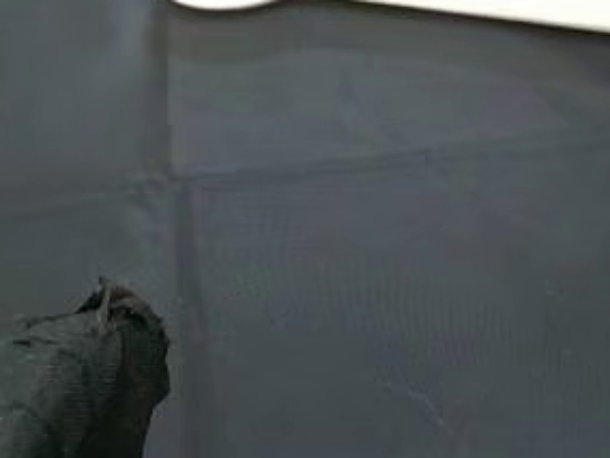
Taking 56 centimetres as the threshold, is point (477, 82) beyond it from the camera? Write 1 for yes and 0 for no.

0

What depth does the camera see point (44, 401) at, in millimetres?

76 millimetres

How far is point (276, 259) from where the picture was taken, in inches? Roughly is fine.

8 inches

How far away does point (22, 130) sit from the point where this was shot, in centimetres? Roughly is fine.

26 centimetres

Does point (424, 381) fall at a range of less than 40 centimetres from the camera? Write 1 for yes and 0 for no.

1

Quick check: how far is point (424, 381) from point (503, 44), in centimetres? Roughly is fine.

13 centimetres

